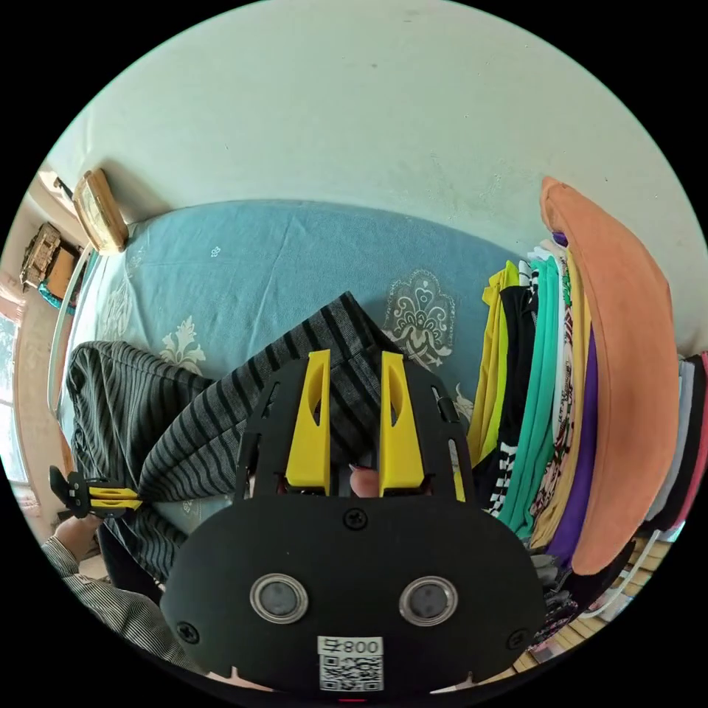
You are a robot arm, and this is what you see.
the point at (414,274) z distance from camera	24.1 cm
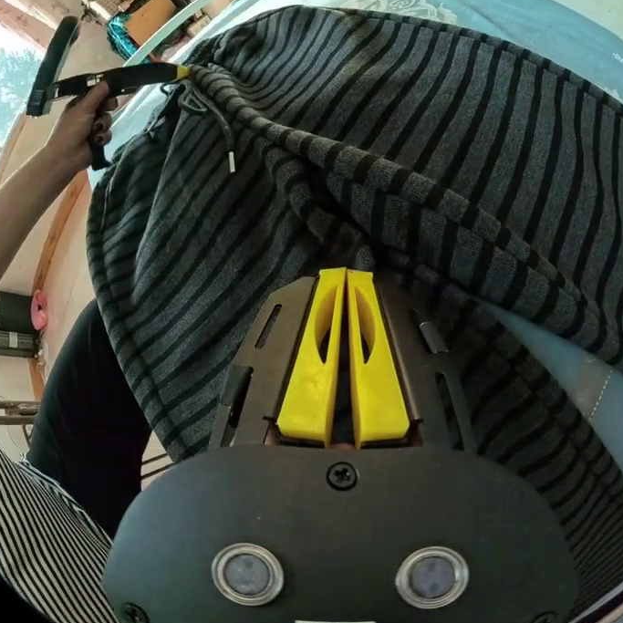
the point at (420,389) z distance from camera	6.8 cm
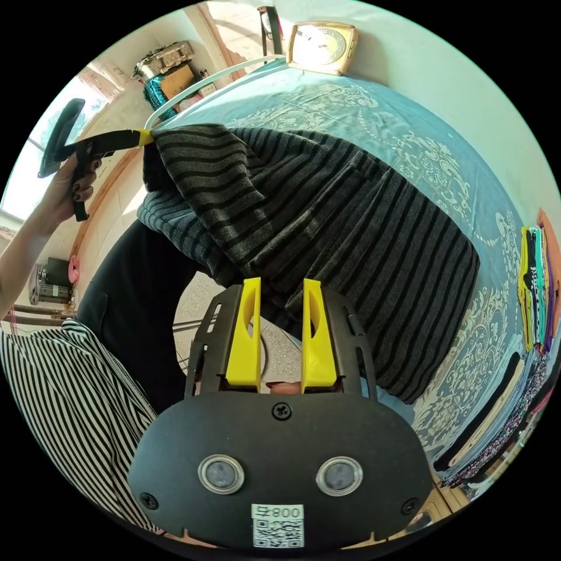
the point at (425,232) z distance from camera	16.5 cm
